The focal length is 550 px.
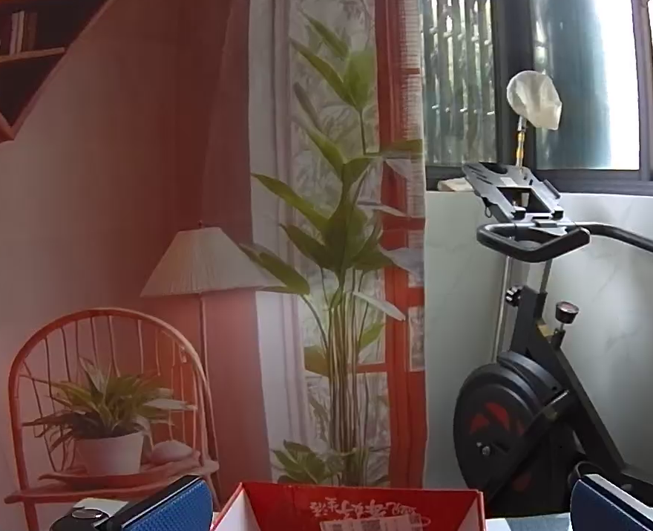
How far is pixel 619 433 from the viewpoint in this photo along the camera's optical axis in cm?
133.7

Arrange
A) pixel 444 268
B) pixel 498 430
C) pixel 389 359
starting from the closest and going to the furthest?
pixel 389 359 → pixel 498 430 → pixel 444 268

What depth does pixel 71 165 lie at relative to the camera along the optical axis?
0.95 m

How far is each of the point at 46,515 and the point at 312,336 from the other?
694mm

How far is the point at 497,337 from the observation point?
1697 millimetres

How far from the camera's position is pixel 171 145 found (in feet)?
3.34

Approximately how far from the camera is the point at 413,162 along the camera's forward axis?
3.964ft

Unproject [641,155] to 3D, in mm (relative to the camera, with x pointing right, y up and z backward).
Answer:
(887, 347, -1392)

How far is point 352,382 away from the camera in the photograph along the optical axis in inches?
47.16

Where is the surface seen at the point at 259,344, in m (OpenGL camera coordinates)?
(-0.138, -0.157, -1.116)

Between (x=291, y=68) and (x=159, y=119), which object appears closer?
(x=159, y=119)

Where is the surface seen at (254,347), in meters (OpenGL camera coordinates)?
(-0.148, -0.163, -1.113)

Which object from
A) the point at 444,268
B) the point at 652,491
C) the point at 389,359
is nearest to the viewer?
the point at 652,491

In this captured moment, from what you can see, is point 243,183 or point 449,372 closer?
point 243,183

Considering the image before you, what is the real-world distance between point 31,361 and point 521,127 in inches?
61.35

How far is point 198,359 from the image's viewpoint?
107.5 cm

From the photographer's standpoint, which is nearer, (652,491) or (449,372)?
(652,491)

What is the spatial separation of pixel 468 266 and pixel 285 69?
2.925ft

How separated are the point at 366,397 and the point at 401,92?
2.248 feet

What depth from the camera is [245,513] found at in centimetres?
65.9

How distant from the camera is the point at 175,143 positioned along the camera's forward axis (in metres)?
1.02

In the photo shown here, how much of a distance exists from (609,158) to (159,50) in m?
1.32

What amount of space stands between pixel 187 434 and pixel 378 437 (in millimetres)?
440
